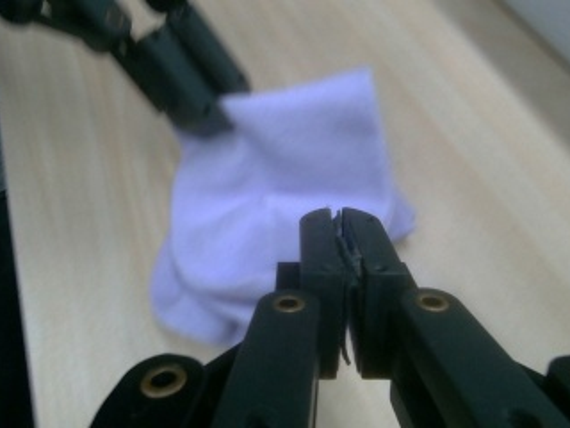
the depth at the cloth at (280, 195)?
About 128 millimetres

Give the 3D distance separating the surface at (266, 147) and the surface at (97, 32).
About 59 millimetres

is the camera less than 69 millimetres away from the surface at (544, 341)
No

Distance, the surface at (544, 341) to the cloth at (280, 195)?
About 105 millimetres

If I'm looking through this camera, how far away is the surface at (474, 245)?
About 149 millimetres

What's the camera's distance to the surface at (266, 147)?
About 127 millimetres

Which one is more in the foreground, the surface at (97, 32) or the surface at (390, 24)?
The surface at (97, 32)

